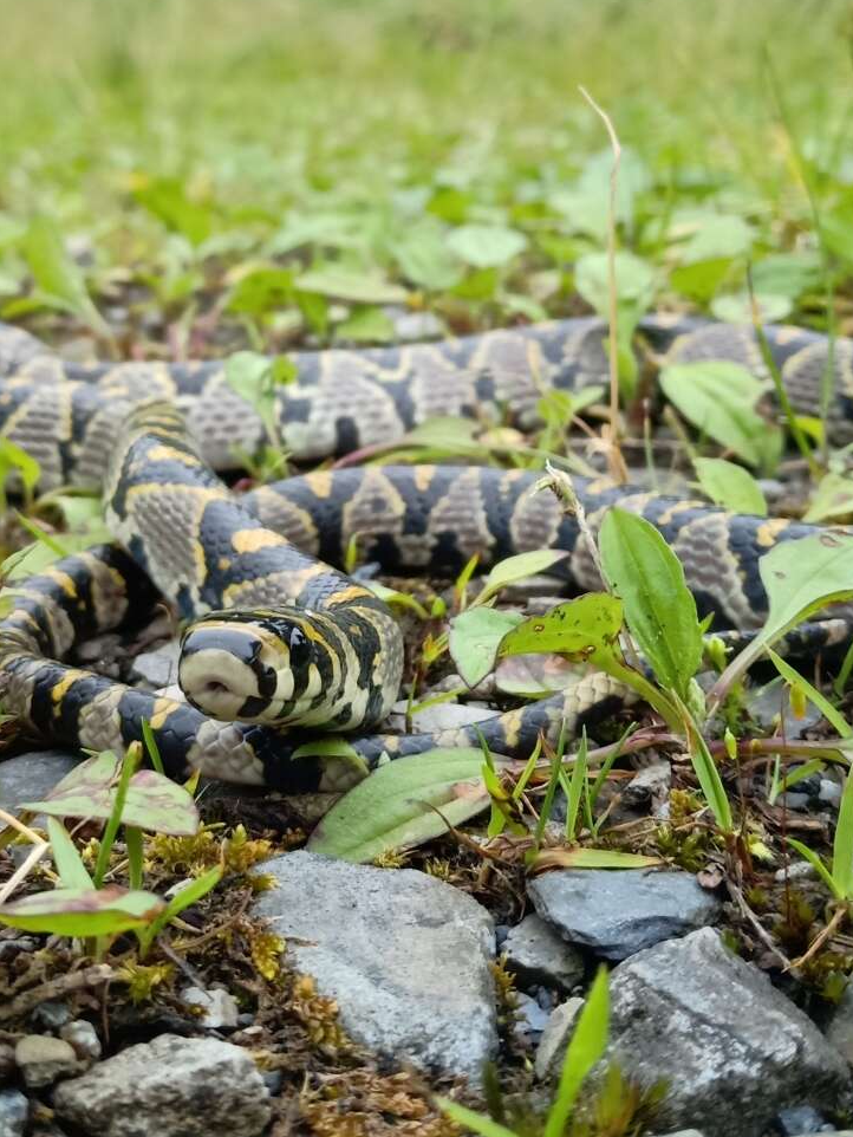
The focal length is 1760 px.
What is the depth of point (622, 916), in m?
0.278
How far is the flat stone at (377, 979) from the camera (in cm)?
27.2
